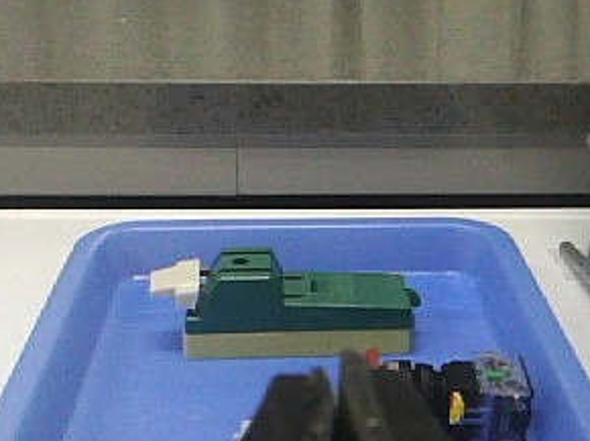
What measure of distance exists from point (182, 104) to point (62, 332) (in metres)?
0.246

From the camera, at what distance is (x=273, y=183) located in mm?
739

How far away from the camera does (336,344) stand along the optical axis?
0.530 metres

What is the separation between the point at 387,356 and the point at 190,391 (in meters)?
0.106

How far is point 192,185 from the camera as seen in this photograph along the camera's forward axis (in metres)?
0.740

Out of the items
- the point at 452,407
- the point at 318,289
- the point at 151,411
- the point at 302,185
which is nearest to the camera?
the point at 452,407

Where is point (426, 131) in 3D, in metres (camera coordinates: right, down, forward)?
(0.095, -0.065, 0.714)

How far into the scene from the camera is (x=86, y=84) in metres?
0.702

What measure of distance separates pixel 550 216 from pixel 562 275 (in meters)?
0.093

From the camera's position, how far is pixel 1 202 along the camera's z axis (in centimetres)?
74.6

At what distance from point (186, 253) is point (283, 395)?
51.9cm

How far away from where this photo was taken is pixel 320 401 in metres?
0.108

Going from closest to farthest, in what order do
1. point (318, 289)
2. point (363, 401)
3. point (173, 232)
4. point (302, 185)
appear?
point (363, 401)
point (318, 289)
point (173, 232)
point (302, 185)

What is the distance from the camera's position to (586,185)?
28.75 inches

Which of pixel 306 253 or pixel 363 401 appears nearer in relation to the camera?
pixel 363 401

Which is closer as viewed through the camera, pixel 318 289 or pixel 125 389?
pixel 125 389

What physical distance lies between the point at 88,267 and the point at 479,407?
0.811 feet

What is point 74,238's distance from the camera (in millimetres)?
690

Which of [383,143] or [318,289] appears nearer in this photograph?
[318,289]

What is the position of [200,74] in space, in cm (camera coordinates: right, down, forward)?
(-6.8, -10.6, 72.1)

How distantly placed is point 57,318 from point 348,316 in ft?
0.492

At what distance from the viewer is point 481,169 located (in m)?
0.728

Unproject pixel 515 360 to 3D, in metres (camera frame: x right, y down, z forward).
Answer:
(0.105, 0.067, 0.470)
